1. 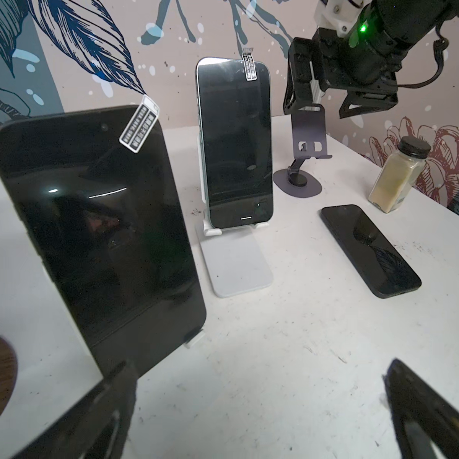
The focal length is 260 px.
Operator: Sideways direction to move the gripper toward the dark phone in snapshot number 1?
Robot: left
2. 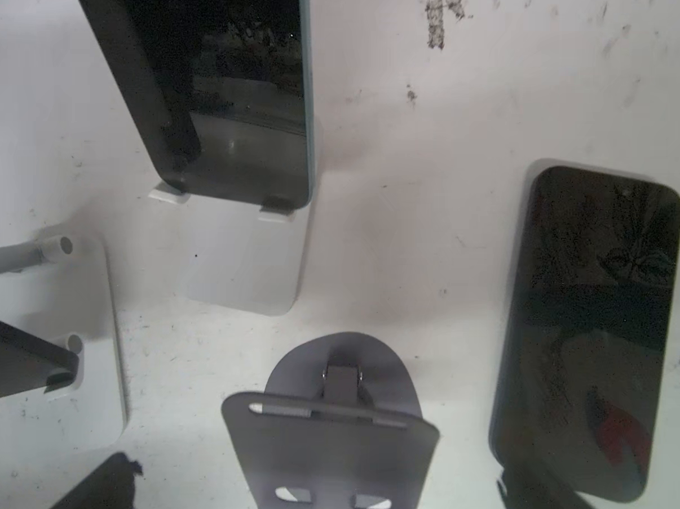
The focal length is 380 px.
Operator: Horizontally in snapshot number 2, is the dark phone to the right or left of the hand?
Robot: right
